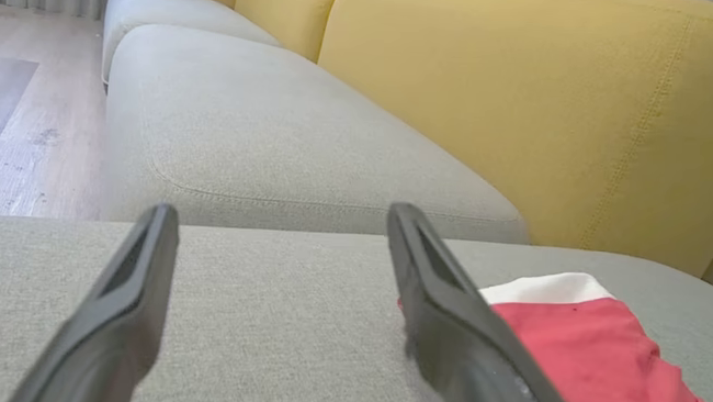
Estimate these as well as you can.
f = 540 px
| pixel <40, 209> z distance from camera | 103.8 cm |
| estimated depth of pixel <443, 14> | 113.6 cm |
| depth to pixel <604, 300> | 36.0 cm |
